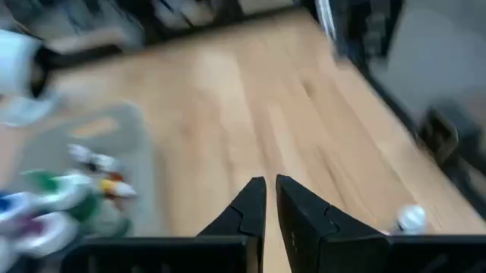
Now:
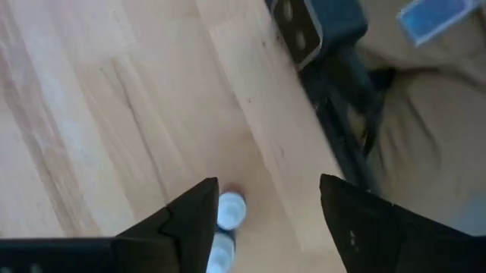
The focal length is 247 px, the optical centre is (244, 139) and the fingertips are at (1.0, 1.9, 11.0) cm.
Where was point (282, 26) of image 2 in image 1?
[426, 140]
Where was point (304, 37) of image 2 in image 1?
[441, 136]
